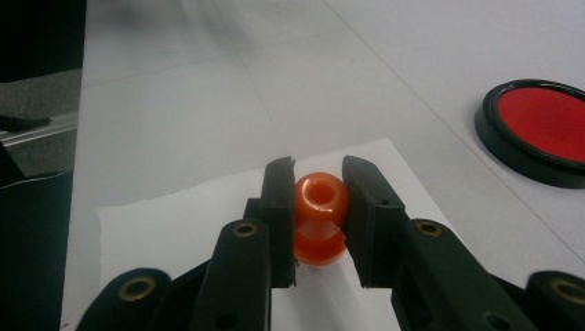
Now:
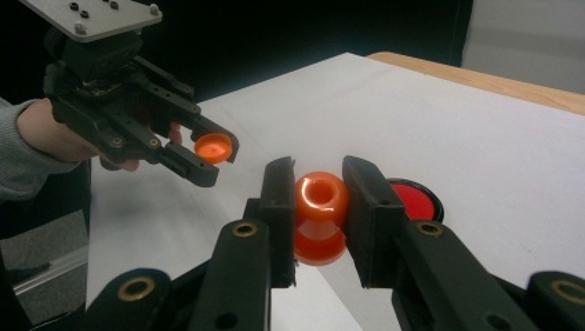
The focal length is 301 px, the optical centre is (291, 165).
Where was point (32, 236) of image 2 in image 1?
[30, 87]
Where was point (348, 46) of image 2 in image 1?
out of view
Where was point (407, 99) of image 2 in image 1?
out of view
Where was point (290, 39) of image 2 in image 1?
out of view
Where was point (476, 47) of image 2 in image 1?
out of view
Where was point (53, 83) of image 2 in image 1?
out of view
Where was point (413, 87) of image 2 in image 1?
out of view
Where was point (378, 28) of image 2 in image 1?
out of view
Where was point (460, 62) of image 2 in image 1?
out of view
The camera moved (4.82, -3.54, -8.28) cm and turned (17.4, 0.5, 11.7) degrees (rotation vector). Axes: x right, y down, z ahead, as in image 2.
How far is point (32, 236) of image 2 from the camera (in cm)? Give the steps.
Match in image 1: (30, 87)
Lens distortion: small
With the camera's turn undone = (30, 87) rotated by (-17.4, -0.5, -11.7) degrees = (26, 234)
Parallax in x = 26 - 32 = -6 px, too small to triangulate
Depth by eye: about 125.8 cm
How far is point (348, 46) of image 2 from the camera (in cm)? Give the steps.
Match in image 1: out of view, so can't triangulate
Depth by eye: about 90.5 cm
